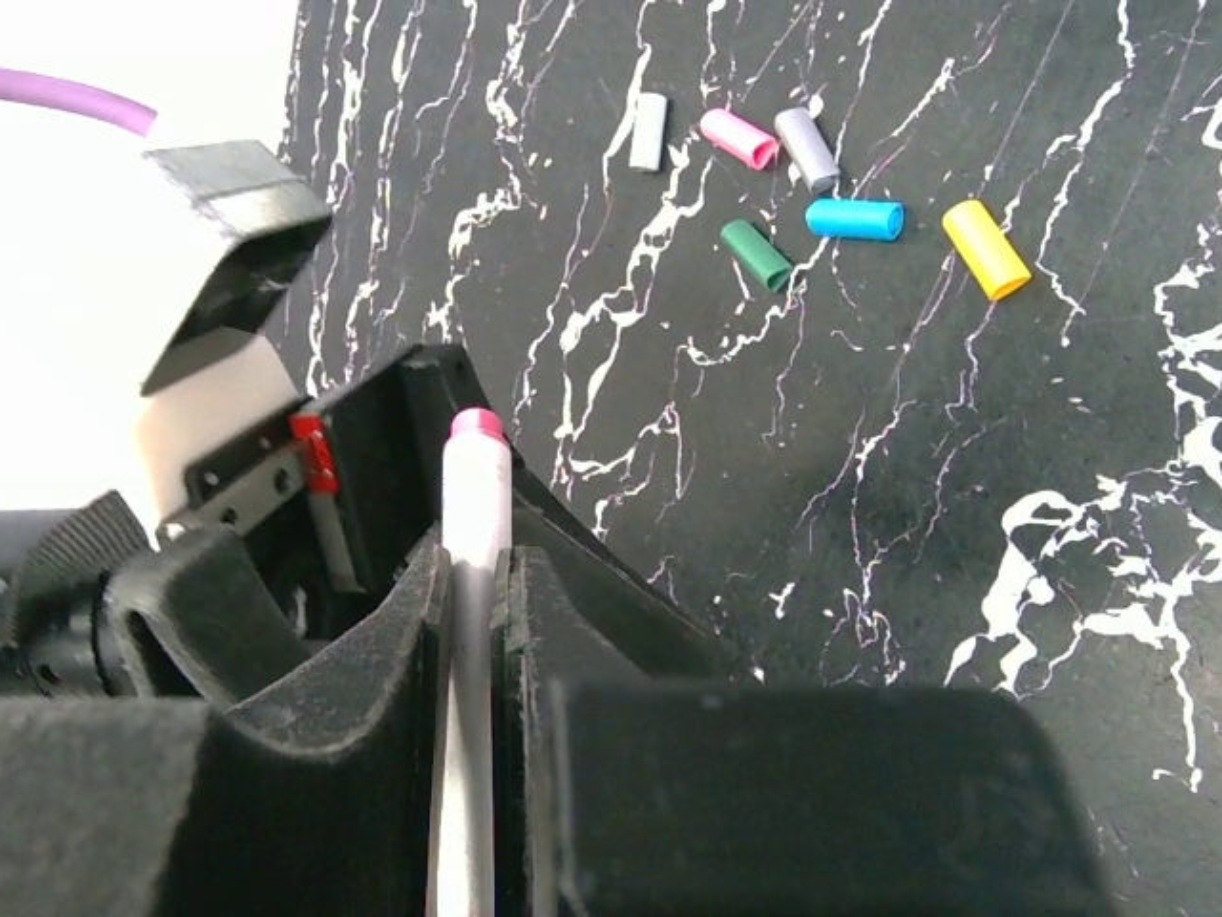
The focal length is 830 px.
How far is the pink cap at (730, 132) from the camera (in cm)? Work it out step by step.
Physical size ≈ 3.2 cm
Edges: (705, 116), (772, 158)
Size in pixels = √((772 - 705)² + (158 - 116)²) = 79 px
Depth = focal length · physical size / size in pixels = 830 · 3.2 / 79 = 33.6 cm
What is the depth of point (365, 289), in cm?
54.1
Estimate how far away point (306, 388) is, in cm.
61.6
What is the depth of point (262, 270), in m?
0.161
